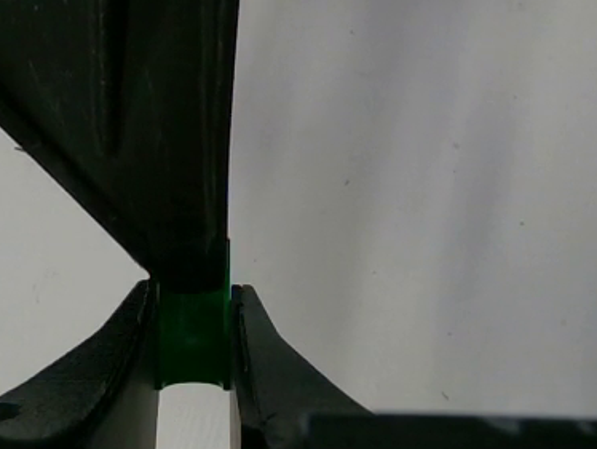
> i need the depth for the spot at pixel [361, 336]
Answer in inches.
Approx. 14.6 in.
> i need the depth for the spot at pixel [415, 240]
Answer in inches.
Approx. 14.9 in.
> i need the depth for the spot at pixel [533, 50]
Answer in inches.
Approx. 15.5 in.
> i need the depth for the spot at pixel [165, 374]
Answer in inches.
Approx. 5.2 in.
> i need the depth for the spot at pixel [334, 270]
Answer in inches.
Approx. 15.1 in.
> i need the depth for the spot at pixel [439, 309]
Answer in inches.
Approx. 14.4 in.
